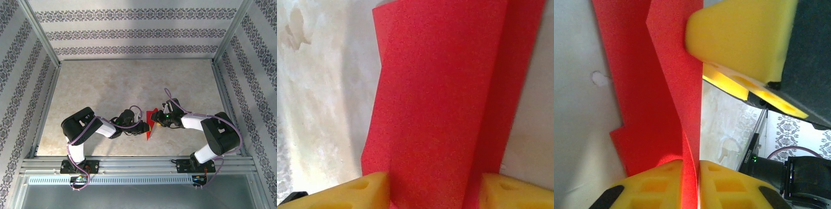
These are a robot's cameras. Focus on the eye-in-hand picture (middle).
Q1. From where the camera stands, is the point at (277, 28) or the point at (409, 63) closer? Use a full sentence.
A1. Comparing the point at (277, 28) with the point at (409, 63), the nearer to the camera is the point at (409, 63).

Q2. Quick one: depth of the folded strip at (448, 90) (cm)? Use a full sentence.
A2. The distance from the camera to the folded strip at (448, 90) is 8.2 centimeters.

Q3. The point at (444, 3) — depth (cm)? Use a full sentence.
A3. From the lens, the point at (444, 3) is about 7.6 centimeters away.

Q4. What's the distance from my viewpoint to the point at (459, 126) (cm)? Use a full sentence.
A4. The point at (459, 126) sits 8.4 centimeters from the camera.

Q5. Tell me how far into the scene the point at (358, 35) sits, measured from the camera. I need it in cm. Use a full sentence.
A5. The distance between the lens and the point at (358, 35) is 12.8 centimeters.

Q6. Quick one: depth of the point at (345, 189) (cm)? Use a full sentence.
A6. The point at (345, 189) has a depth from the camera of 8.0 centimeters.

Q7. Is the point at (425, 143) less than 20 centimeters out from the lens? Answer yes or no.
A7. Yes.

